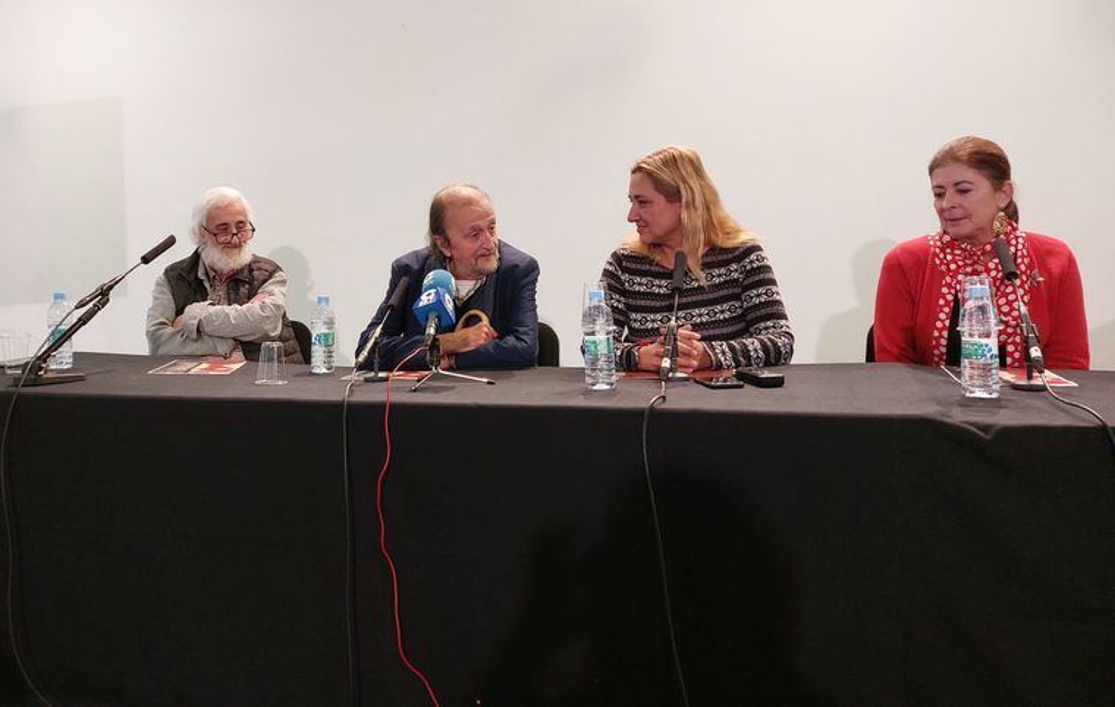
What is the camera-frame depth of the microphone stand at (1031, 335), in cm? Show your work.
Edges: (1012, 279), (1032, 390)
Actual size across the line of sight ~ 21.2 cm
Apparent size = sqrt((1032 - 1012)**2 + (390 - 279)**2) = 113 px
Focal length ~ 770 px
Depth = focal length * actual size / apparent size = 770 * 21.2 / 113 = 144.5 cm
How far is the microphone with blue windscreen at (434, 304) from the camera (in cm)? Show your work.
Edges: (430, 271), (430, 341)
Actual size across the line of sight ~ 15.9 cm
Apparent size = 341 - 271 = 70 px
Depth = focal length * actual size / apparent size = 770 * 15.9 / 70 = 174.9 cm
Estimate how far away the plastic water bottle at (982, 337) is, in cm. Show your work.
Edges: (975, 275), (981, 399)
Actual size across the line of sight ~ 22.2 cm
Apparent size = sqrt((981 - 975)**2 + (399 - 275)**2) = 124 px
Depth = focal length * actual size / apparent size = 770 * 22.2 / 124 = 137.9 cm
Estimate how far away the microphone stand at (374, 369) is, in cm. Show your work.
Edges: (381, 324), (361, 380)
Actual size across the line of sight ~ 14.0 cm
Apparent size = sqrt((381 - 361)**2 + (380 - 324)**2) = 59 px
Depth = focal length * actual size / apparent size = 770 * 14.0 / 59 = 182.7 cm
